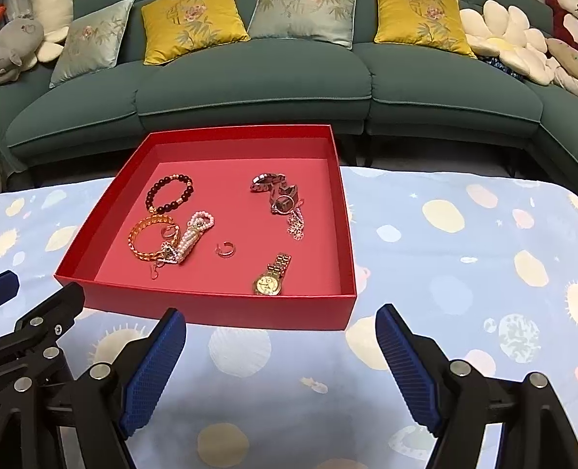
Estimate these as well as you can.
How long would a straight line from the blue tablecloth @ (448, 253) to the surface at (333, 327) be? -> ~14.2 cm
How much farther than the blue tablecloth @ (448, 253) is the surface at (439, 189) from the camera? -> ~6.7 cm
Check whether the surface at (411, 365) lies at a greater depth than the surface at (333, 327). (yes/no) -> no
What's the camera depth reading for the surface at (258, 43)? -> ~92.7 cm
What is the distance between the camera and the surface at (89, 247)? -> ~24.3 cm
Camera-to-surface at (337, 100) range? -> ~77.1 cm
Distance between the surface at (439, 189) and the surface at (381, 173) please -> ~7.6 cm
